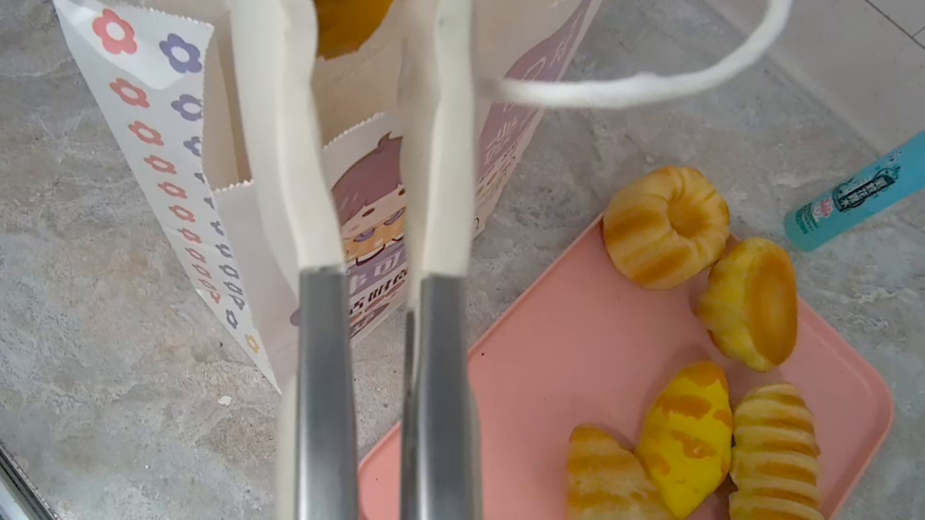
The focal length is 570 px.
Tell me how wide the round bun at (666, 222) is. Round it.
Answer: 9 cm
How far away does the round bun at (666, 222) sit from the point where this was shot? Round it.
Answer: 43 cm
